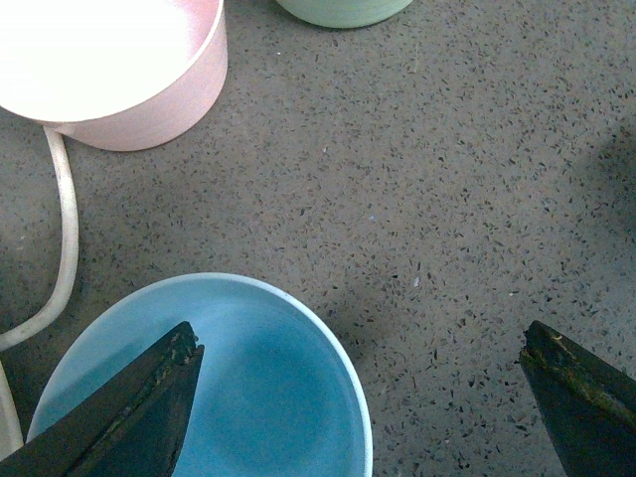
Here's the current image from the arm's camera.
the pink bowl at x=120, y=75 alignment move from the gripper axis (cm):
11.5 left and 4.2 up
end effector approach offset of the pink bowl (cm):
15.3
